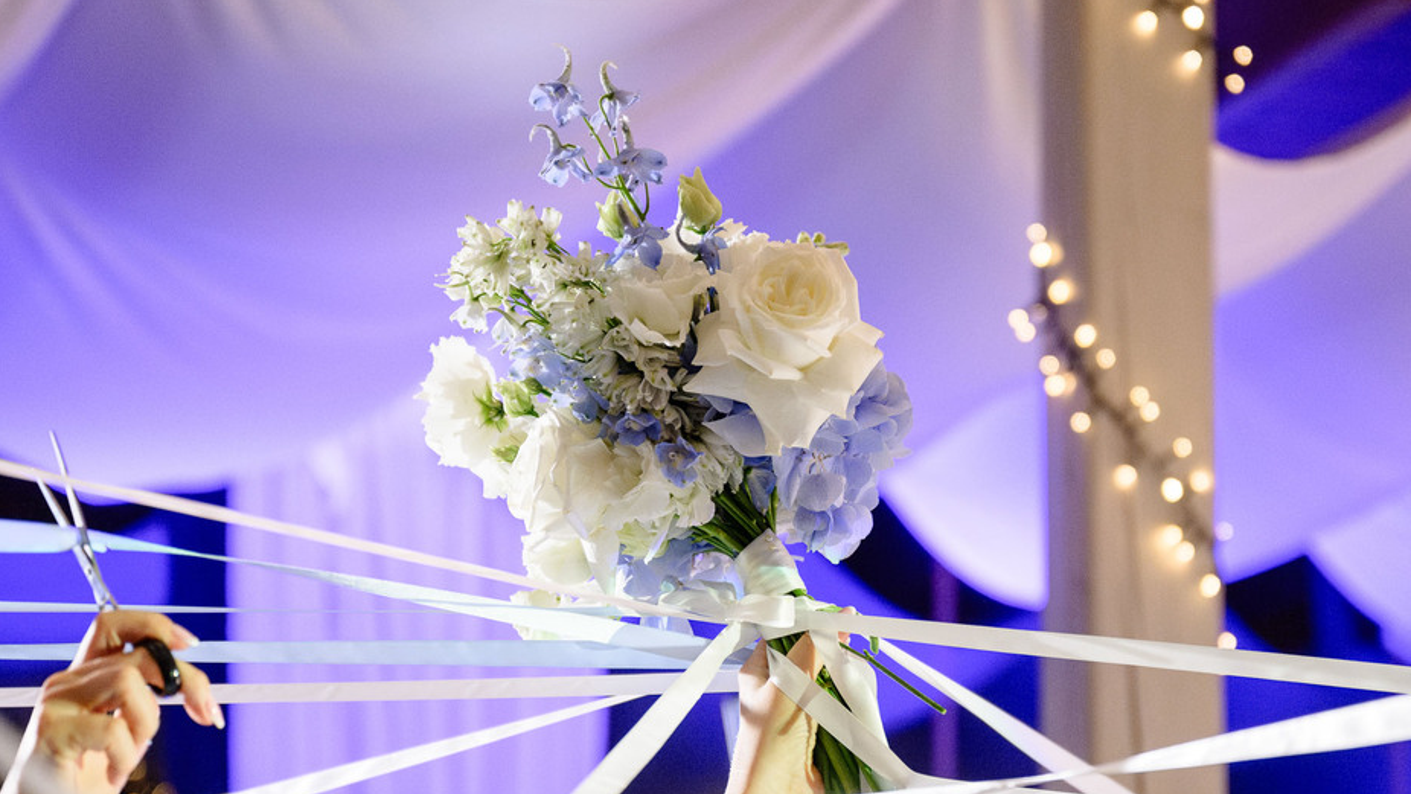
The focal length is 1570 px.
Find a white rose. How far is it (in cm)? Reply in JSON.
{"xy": [785, 337], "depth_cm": 75.0}
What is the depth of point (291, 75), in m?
1.151
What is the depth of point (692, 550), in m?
0.842
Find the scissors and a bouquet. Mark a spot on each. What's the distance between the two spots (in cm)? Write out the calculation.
Scissors: pixel (98, 573), depth ≈ 75.1 cm
Bouquet: pixel (662, 381), depth ≈ 78.1 cm
Offset across the image ≈ 28.7 cm
Depth offset = 78.1 - 75.1 = 3.0 cm
Total distance = √(offset across the image² + depth offset²) = √(28.7² + 3.0²) = 28.9 cm
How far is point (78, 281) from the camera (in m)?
1.138
